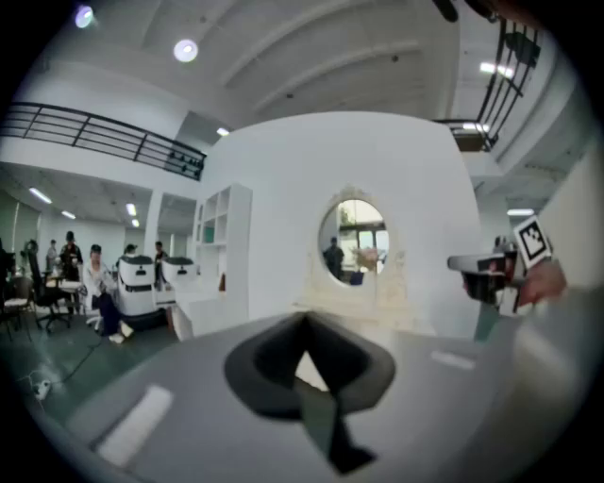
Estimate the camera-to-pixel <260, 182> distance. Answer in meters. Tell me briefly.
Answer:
The depth is 1.45 m.
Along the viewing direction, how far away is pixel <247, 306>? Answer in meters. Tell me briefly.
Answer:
It's roughly 1.38 m from the lens.
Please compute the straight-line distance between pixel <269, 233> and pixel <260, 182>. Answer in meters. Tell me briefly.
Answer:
About 0.61 m.
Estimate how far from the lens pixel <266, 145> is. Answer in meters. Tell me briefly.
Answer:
Approximately 1.48 m.
